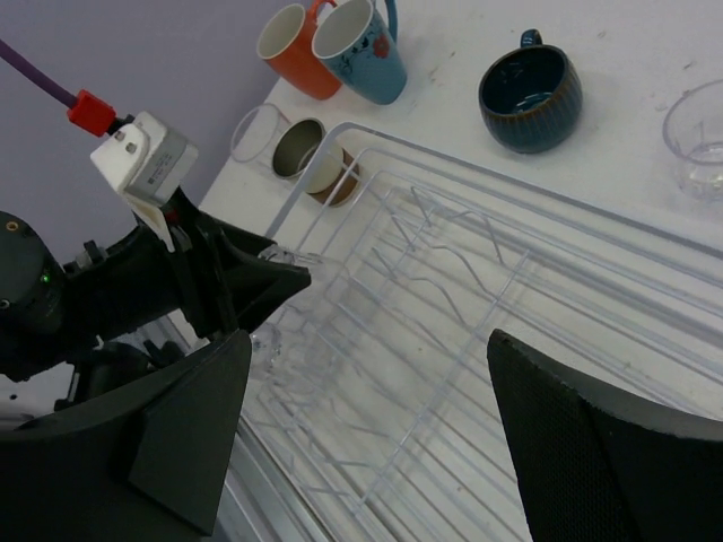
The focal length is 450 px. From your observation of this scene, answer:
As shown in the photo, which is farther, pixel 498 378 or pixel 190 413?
pixel 498 378

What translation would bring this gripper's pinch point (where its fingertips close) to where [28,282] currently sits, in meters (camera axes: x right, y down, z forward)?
(-0.156, -0.016, 0.053)

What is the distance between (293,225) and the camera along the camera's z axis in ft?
1.88

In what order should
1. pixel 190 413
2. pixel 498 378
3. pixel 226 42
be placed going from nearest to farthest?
pixel 190 413 → pixel 498 378 → pixel 226 42

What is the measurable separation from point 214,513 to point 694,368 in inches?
12.51

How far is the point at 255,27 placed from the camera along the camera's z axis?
0.69 metres

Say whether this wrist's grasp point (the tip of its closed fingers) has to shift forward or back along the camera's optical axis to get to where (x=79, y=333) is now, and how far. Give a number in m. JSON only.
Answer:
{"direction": "forward", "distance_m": 0.093}

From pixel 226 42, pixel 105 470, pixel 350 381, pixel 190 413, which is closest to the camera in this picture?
pixel 105 470

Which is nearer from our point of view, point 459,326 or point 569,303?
point 569,303

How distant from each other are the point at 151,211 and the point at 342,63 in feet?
1.06

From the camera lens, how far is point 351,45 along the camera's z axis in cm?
46.3

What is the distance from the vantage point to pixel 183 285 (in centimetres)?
27.6

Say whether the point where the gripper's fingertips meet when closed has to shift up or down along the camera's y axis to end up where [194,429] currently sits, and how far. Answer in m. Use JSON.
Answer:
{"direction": "down", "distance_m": 0.017}

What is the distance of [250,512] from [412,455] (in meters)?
0.20

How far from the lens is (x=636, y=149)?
36.8 centimetres

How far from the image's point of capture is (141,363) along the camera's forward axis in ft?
1.62

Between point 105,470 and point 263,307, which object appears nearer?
point 105,470

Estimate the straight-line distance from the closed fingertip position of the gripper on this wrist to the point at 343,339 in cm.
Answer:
32.3

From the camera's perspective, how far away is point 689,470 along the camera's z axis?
0.06 metres

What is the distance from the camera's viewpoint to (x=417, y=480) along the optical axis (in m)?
0.38

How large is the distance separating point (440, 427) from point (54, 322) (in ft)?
0.95

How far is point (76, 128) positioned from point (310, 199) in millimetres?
343

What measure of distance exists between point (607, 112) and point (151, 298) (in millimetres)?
399

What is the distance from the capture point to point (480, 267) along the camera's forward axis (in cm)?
41.0

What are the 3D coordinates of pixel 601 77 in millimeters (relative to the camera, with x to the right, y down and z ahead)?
(214, -186, 406)

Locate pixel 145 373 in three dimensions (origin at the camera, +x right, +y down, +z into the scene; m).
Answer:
(-0.253, 0.107, 0.494)

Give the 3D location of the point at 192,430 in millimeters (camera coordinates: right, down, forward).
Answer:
(-41, 35, 102)
